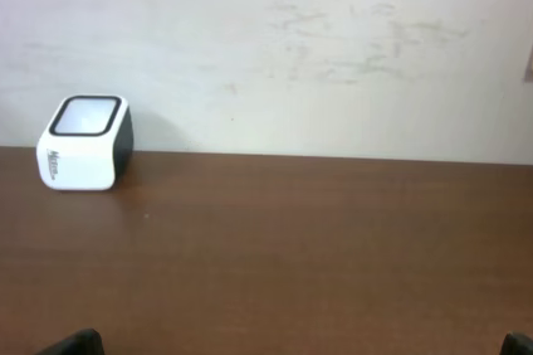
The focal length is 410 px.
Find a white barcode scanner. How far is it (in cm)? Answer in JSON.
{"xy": [86, 139], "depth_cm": 49.3}
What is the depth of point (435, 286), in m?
0.374
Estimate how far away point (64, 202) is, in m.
0.486
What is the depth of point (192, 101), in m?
0.599
